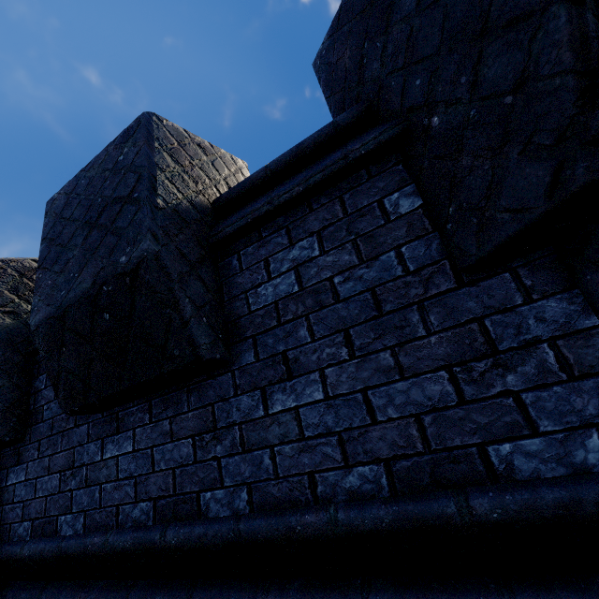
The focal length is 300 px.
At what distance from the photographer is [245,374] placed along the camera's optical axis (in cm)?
175

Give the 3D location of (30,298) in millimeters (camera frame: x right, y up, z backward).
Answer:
(-2899, 15, -3227)

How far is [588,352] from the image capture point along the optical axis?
106cm

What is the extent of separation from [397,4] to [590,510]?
88.9 inches

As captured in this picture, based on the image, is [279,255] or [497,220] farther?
[279,255]

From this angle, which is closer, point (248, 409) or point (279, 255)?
point (248, 409)

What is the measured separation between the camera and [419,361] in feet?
4.31

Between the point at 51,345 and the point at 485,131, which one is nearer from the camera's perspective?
the point at 485,131

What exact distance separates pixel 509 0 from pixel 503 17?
42mm

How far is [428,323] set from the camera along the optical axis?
1333mm

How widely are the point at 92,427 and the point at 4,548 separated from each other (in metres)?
1.29

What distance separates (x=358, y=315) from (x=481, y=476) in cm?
79

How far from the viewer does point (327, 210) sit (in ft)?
5.71

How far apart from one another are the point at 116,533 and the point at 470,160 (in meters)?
2.83

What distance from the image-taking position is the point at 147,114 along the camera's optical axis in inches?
81.5

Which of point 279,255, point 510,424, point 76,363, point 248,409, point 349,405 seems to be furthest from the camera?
point 76,363

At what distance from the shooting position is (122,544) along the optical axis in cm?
182

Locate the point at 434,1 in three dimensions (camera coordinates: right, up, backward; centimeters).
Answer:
(59, 129, -130)

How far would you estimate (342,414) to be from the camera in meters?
1.42

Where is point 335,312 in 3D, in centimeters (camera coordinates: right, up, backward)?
(19, -7, -156)

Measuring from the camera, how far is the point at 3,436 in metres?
2.65

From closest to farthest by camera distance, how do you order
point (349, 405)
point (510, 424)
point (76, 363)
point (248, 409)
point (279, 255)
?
point (510, 424), point (349, 405), point (248, 409), point (279, 255), point (76, 363)

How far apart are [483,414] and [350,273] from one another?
84cm
